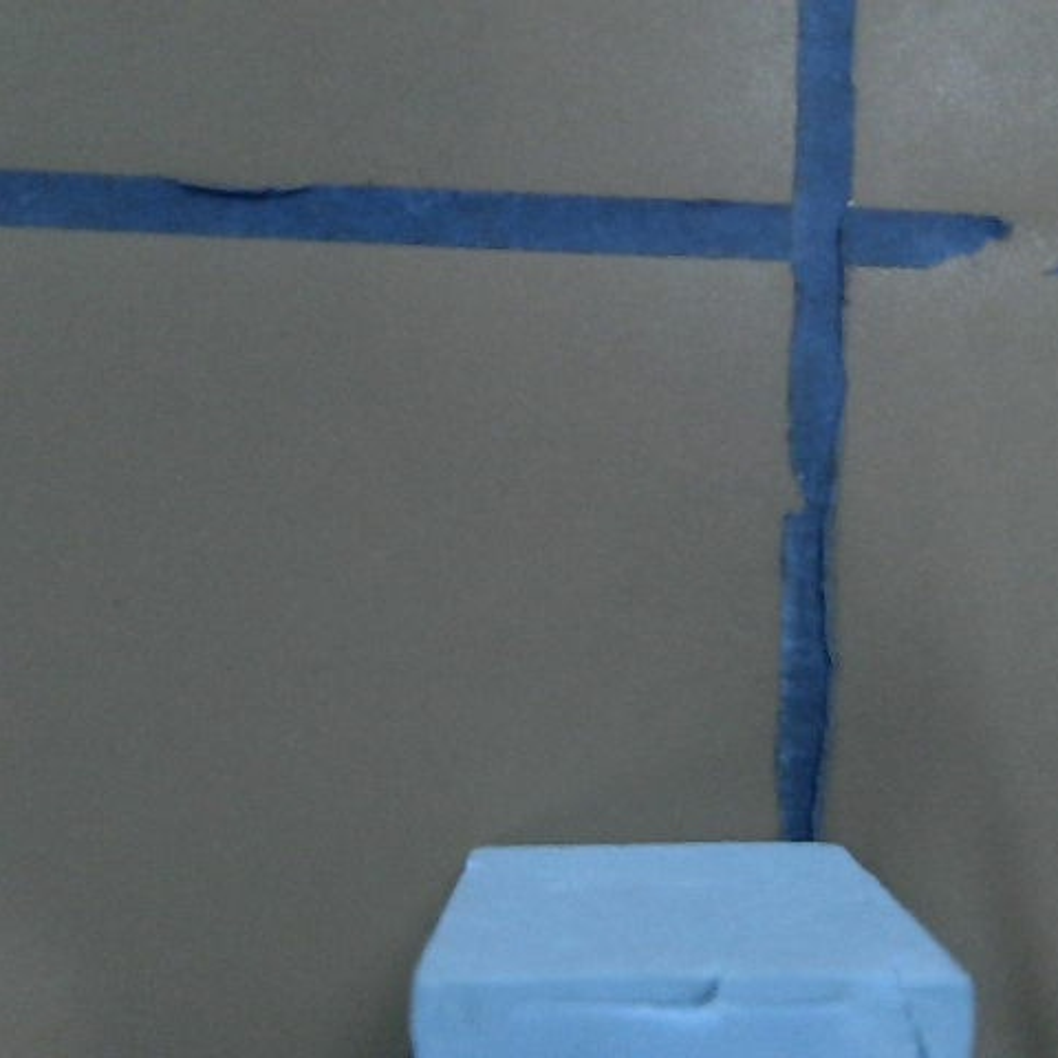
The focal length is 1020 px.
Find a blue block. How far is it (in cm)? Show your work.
Pixel: (585, 948)
Endpoints: (426, 951), (942, 951)
Size in the image = 942 - 426 = 516 px
Real size ≈ 6.2 cm
Depth = focal length × real size / size in the image = 1020 × 6.2 / 516 = 12.3 cm
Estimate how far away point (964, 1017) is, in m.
0.115
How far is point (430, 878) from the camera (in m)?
0.174
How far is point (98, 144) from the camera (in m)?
0.180
